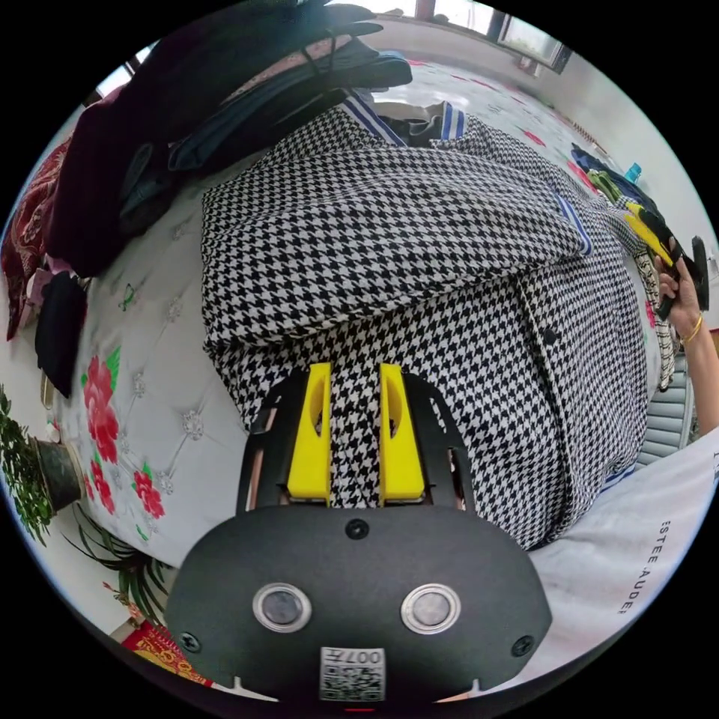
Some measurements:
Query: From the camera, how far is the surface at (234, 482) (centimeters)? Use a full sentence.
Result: From the lens, the surface at (234, 482) is about 18.1 centimeters away.
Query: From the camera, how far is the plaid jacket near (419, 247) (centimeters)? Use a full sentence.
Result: From the lens, the plaid jacket near (419, 247) is about 15.3 centimeters away.
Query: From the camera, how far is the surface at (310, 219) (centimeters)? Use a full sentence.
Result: From the lens, the surface at (310, 219) is about 14.6 centimeters away.
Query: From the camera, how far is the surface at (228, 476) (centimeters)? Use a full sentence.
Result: From the lens, the surface at (228, 476) is about 18.2 centimeters away.
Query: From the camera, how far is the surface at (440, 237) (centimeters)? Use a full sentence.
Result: From the lens, the surface at (440, 237) is about 15.4 centimeters away.
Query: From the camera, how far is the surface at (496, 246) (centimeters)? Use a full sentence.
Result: From the lens, the surface at (496, 246) is about 15.5 centimeters away.
